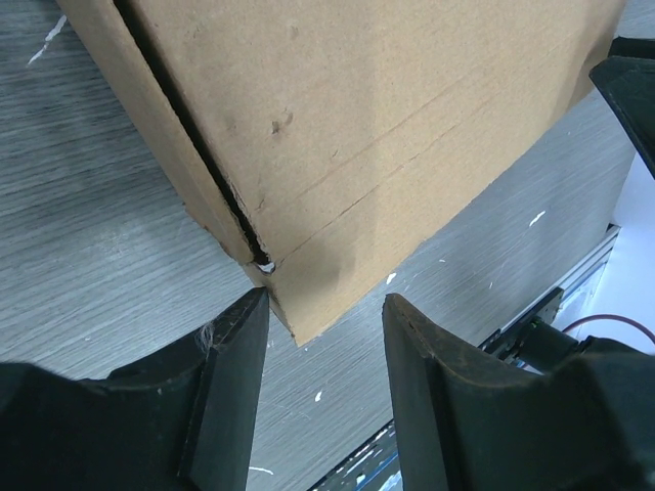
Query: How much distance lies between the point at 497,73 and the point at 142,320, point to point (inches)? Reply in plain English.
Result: The distance separating the point at 497,73 and the point at 142,320 is roughly 7.5 inches.
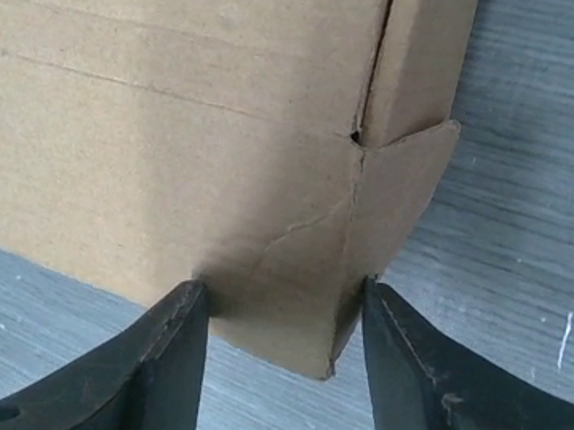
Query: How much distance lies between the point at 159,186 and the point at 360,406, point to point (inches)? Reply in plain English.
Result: The distance separating the point at 159,186 and the point at 360,406 is roughly 4.2 inches.
